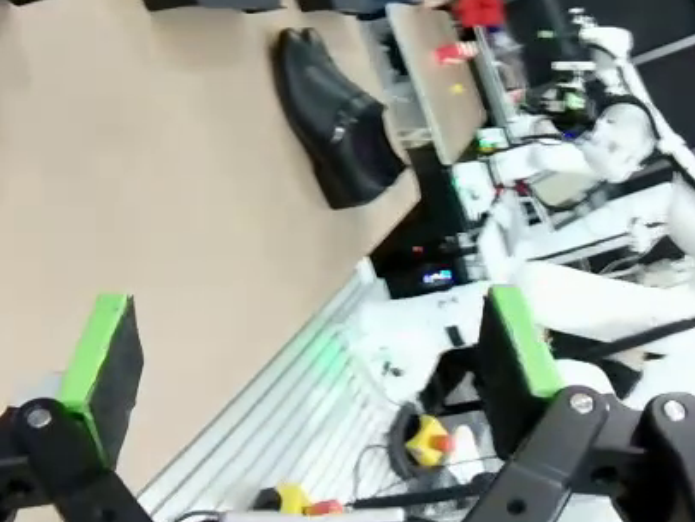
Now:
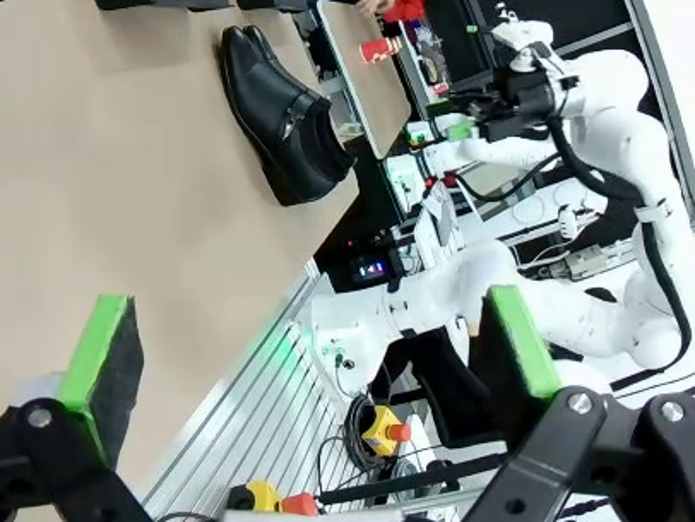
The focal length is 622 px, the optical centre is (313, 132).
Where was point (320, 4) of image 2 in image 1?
[390, 7]
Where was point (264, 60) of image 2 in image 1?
[318, 63]
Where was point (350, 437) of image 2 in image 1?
[394, 445]
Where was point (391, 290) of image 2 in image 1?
[443, 298]
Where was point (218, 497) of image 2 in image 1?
[246, 497]
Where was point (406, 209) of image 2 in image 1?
[472, 217]
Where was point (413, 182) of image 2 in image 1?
[481, 189]
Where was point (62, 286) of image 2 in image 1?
[87, 280]
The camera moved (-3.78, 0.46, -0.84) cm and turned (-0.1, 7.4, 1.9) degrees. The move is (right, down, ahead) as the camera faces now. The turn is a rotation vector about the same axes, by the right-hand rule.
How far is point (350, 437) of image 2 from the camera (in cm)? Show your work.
Match in image 1: (394, 445)
Lens distortion: too large to triangulate
Depth by eye ≈ 109.4 cm
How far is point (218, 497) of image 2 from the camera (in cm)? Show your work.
Match in image 1: (246, 497)
Lens distortion: too large to triangulate
Depth by eye ≈ 69.4 cm
